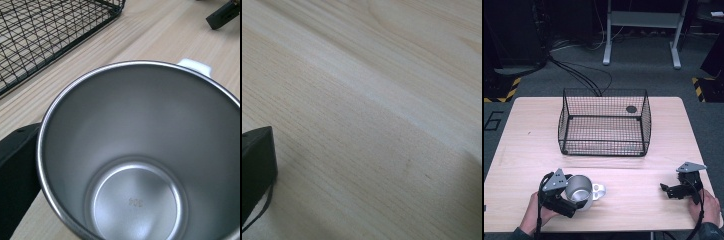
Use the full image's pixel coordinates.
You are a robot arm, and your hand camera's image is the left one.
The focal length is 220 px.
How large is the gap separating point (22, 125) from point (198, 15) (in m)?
0.313

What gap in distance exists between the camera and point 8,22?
316mm

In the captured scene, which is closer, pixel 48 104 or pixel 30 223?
pixel 30 223

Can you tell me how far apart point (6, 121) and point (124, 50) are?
162mm

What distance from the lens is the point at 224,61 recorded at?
0.273m

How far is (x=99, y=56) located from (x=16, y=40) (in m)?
0.112

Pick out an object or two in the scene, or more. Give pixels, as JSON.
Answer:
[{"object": "mug", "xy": [152, 154]}]

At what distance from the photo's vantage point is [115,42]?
0.294m

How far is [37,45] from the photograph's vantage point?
285 mm

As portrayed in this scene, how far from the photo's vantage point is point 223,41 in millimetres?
301

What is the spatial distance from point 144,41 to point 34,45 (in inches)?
5.68

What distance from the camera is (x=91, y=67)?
262mm

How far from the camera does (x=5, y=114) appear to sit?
21.8 cm

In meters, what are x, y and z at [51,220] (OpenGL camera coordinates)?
(-0.049, -0.072, -0.159)

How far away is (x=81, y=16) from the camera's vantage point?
1.088ft

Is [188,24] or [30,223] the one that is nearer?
[30,223]

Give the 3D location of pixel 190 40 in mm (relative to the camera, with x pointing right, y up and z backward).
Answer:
(100, 113, -301)
